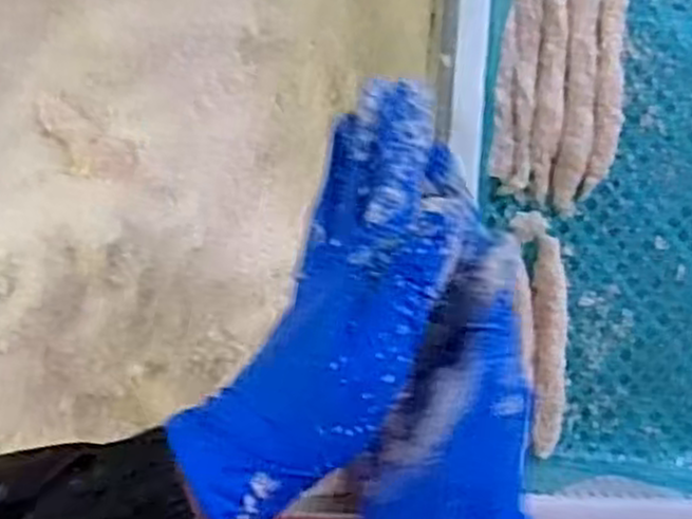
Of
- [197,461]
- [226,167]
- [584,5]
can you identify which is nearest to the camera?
[197,461]

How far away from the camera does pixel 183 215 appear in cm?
49.0

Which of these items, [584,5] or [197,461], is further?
[584,5]

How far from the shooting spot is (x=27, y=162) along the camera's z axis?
497 millimetres

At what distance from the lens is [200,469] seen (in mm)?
297

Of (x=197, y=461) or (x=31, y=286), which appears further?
(x=31, y=286)

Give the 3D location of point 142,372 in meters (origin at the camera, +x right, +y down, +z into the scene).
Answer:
(-0.116, 0.065, 0.495)

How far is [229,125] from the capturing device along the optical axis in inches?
20.16

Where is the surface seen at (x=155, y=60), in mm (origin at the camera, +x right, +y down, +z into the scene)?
(-112, -119, 506)

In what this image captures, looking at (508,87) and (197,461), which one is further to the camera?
(508,87)

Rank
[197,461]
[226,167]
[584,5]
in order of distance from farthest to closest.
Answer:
[226,167] > [584,5] > [197,461]

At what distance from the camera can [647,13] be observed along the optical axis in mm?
470

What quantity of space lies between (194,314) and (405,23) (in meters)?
0.219

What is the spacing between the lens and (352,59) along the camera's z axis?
0.517 metres

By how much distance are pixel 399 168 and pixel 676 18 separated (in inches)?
9.69

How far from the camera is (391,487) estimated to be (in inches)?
12.83

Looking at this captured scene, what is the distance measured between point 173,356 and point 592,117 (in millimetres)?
281

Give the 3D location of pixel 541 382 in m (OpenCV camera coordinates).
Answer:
(0.115, 0.072, 0.472)

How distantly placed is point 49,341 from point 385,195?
24.6 cm

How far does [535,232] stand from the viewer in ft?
1.552

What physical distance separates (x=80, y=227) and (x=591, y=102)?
0.298m

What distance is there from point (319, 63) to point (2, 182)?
0.643 ft

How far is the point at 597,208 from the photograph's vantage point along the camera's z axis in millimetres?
476
